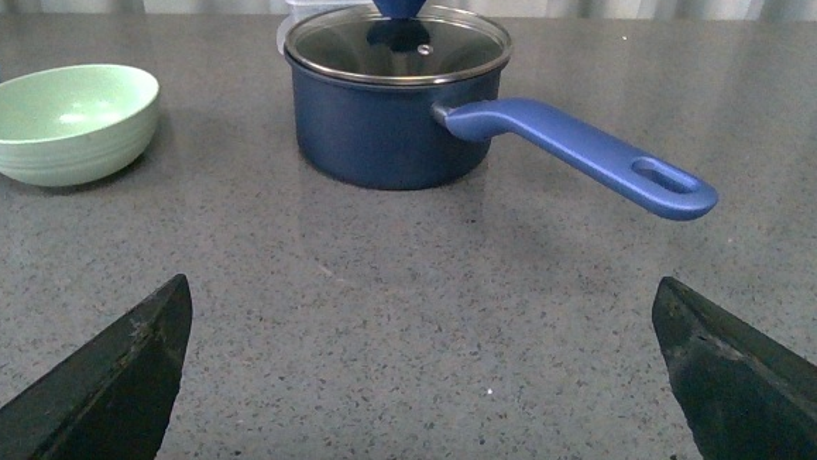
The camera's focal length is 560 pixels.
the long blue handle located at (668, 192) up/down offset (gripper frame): 0.06 m down
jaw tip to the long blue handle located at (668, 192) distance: 0.18 m
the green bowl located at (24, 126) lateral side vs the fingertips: Left
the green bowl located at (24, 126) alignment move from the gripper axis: 0.28 m left, 0.12 m down
